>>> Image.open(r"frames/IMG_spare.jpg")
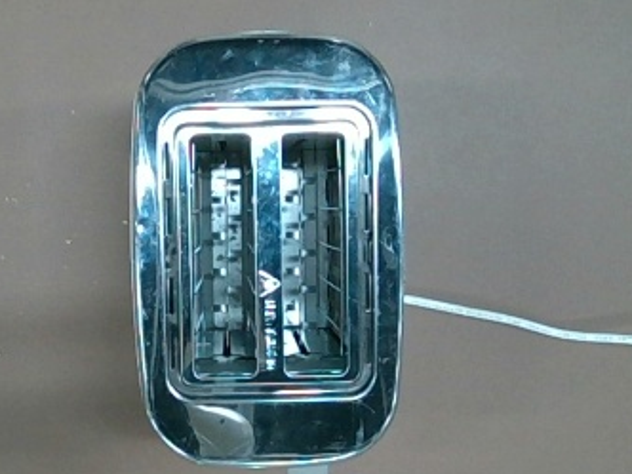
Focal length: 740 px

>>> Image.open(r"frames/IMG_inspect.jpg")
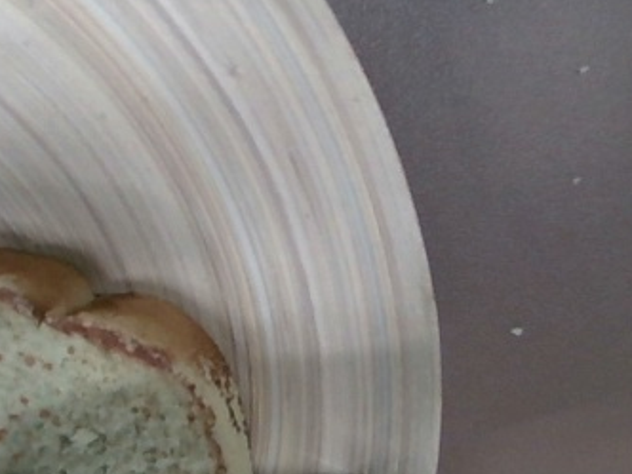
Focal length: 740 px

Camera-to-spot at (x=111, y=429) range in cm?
13.7 cm
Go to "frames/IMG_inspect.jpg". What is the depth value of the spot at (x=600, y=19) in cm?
17.0 cm
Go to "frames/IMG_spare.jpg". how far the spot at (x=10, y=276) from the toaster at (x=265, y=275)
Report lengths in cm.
27.0 cm
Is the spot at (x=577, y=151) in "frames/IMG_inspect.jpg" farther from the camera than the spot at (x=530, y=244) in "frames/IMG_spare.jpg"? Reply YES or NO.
NO
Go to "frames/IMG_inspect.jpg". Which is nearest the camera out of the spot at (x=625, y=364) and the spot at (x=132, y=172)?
The spot at (x=132, y=172)
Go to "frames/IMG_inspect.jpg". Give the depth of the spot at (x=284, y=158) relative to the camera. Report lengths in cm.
12.7 cm
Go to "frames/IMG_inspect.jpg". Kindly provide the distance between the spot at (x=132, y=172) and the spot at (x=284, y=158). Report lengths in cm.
2.8 cm
